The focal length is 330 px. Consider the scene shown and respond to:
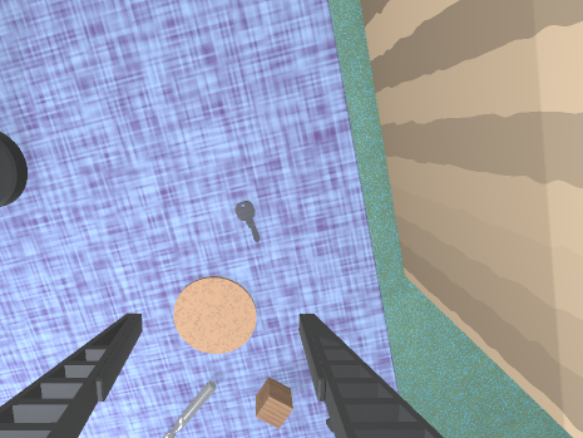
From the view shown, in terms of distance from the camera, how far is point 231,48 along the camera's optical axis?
0.328 meters

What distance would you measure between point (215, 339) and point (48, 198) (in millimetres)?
254

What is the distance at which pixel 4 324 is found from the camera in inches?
14.80

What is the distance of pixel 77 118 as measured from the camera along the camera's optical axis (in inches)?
12.91

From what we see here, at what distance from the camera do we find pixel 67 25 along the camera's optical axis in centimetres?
30.5

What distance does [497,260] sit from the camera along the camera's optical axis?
0.738 metres

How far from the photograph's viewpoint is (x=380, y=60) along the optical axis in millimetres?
1035

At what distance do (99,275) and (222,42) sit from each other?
0.975ft

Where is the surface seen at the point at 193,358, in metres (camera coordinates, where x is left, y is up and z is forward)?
(0.124, -0.172, 0.411)

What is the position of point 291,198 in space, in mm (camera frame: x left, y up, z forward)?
(2, 23, 373)

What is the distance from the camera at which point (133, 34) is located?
31.5 cm

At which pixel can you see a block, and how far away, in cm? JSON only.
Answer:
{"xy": [273, 403], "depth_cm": 39.8}

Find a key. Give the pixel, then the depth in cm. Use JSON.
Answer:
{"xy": [247, 217], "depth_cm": 37.0}

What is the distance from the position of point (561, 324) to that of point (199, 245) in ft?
1.993

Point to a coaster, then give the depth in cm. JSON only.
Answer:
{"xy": [215, 315], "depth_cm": 39.5}

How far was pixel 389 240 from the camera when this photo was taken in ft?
4.189

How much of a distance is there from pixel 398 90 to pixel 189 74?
78.7 cm
